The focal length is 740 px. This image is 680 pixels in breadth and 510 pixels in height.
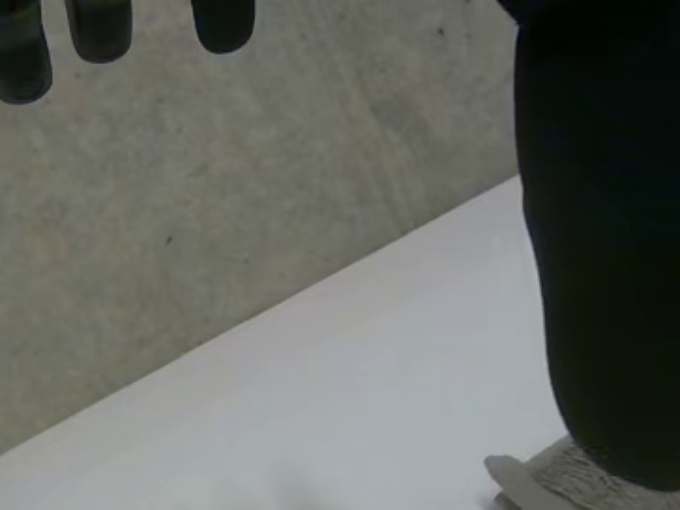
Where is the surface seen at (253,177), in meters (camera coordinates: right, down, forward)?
(-0.078, -0.069, 0.670)

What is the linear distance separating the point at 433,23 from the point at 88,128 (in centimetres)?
32.3

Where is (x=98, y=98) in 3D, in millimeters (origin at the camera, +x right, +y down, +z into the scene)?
(-205, -133, 621)

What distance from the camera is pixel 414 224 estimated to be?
719 millimetres

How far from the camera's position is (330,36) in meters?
0.676

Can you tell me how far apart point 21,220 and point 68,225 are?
0.040m

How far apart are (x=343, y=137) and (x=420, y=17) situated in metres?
0.126

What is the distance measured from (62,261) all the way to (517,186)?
1.377 feet

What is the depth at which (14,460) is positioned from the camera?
1.943 feet

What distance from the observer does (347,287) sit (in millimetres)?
653

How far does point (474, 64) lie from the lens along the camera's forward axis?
72.0 cm

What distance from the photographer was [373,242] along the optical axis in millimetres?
709

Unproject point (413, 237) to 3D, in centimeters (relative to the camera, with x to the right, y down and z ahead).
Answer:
(6.6, -1.5, 70.2)

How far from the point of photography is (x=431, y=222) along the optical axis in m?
0.715

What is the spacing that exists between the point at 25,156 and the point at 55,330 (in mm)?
154

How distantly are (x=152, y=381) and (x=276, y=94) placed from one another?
277mm

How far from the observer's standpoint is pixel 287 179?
0.679m

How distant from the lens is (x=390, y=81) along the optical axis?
69.7 cm
